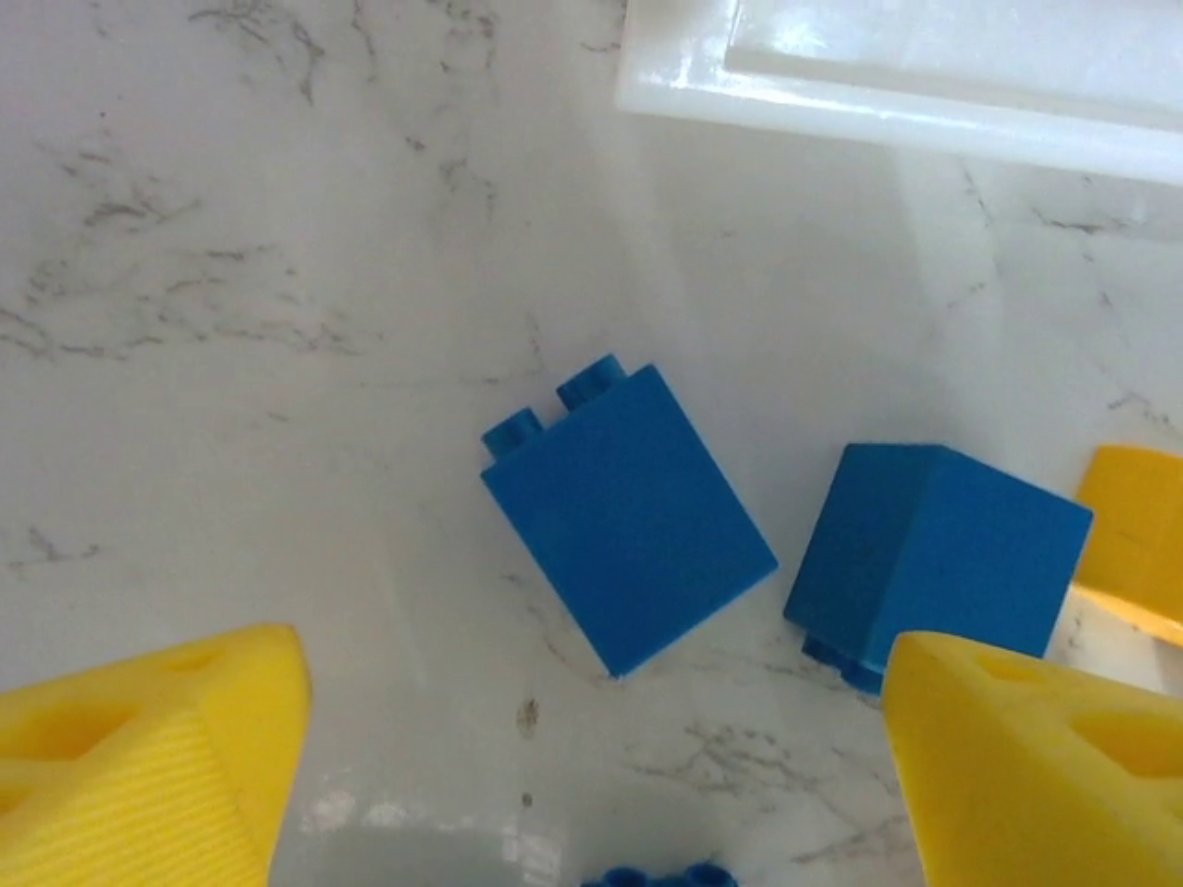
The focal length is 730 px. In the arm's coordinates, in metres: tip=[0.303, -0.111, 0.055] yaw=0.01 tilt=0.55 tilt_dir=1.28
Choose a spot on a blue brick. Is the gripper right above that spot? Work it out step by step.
Blue brick: at (627, 509)
Spot straight below the gripper: (577, 633)
Offset right in the image ≈ 0.007 m
Offset up in the image ≈ 0.019 m
Image right, in the arm's axes = (cos(yaw), sin(yaw)) = (cos(0.01), sin(0.01)) = (1.000, 0.010)
Image up, in the arm's axes = (-sin(yaw), cos(yaw)) = (-0.010, 1.000)
Move = offset right · image right + offset up · image up = 0.007 · (1.000, 0.010) + 0.019 · (-0.010, 1.000) = (0.007, 0.019) m
Goal = tip + move = (0.303, -0.111) + (0.007, 0.019) = (0.310, -0.092) m
Length of the move = √(0.007² + 0.019²) = 0.02025 m
Lined up (within 0.02 m)? 0.02025 ≥ 0.02, so no
